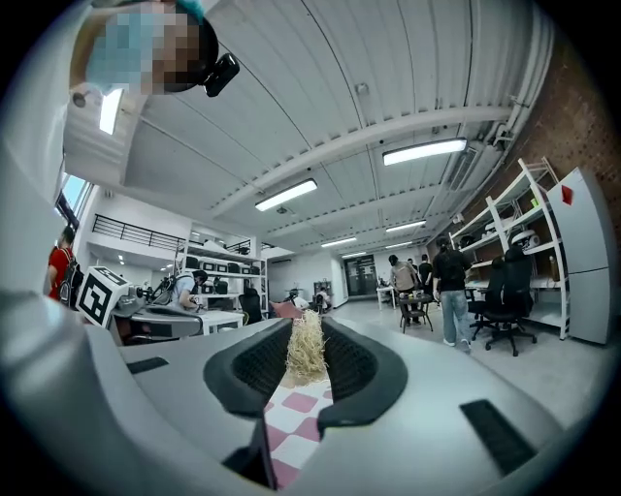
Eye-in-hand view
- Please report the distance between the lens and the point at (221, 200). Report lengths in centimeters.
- It's about 276.3 centimeters away.
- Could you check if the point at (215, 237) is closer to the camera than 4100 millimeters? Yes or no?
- no
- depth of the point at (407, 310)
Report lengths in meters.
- It's about 2.555 meters away.
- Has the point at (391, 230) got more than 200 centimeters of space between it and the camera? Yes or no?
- yes
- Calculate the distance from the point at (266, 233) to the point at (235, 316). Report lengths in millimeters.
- roughly 3135 millimeters
